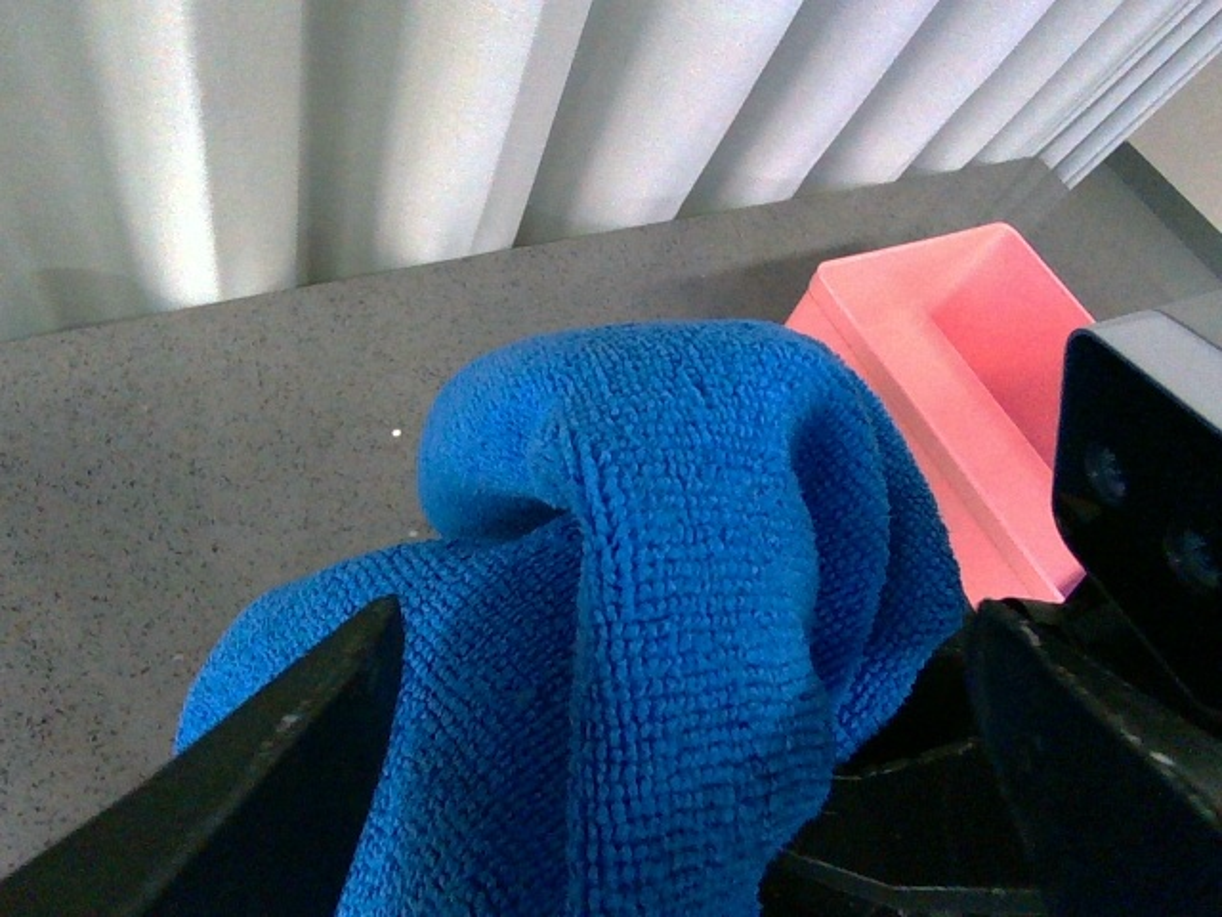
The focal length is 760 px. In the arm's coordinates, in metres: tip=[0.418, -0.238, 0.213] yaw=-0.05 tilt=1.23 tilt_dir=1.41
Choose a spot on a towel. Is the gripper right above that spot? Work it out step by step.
Towel: at (684, 591)
Where the gripper would land: (676, 630)
Error right in the image: about -0.005 m
Error up in the image: about -0.003 m
Image right, in the arm's axes = (cos(yaw), sin(yaw)) = (cos(-0.05), sin(-0.05)) = (0.999, -0.050)
Image up, in the arm's axes = (-sin(yaw), cos(yaw)) = (0.050, 0.999)
Move = error right * image right + error up * image up = -0.005 * (0.999, -0.050) + (-0.003) * (0.050, 0.999) = (-0.005, -0.003) m
New position = tip + move = (0.418, -0.238) + (-0.005, -0.003) = (0.413, -0.241) m
Distance to move = sqrt((-0.005)^2 + (-0.003)^2) = 0.006 m
Lined up (within 0.02 m)? 0.006 < 0.02, so yes
